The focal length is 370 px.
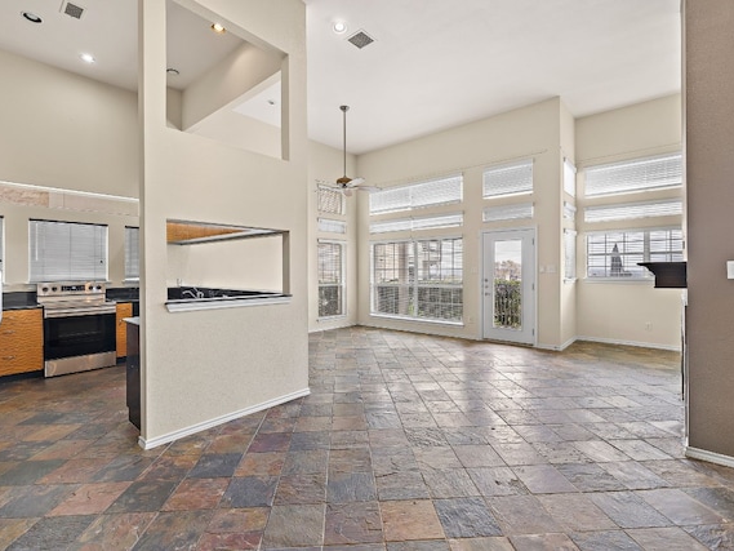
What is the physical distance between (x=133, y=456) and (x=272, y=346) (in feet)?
4.27

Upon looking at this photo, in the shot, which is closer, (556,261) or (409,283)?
(556,261)

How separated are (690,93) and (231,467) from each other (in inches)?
153

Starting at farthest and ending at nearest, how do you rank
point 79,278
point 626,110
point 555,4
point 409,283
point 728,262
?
1. point 409,283
2. point 626,110
3. point 79,278
4. point 555,4
5. point 728,262

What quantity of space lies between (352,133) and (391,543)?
6.68 m

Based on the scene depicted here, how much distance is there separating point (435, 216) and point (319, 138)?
2.76 m

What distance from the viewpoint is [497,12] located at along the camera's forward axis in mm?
3789

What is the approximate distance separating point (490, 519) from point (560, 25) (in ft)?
15.4

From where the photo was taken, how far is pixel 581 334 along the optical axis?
646 centimetres

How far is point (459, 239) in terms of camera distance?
6.83 m

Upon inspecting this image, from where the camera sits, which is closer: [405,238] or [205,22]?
[205,22]

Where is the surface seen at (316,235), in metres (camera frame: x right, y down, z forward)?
(-1.00, -0.80, 7.35)

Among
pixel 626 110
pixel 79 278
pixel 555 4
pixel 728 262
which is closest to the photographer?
pixel 728 262

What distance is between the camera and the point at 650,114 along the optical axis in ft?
18.5

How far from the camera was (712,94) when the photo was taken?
2.39 meters

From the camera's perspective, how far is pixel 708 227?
7.90ft

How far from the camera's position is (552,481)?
7.22 ft

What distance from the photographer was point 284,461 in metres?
2.45

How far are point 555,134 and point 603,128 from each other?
1166 millimetres

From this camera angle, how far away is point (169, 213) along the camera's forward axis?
9.08ft

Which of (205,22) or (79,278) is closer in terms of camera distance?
(205,22)

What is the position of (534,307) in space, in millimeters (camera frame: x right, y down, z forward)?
(2686, 515, 5914)

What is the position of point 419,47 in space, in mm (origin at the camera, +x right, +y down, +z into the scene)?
(627, -2702, 4368)
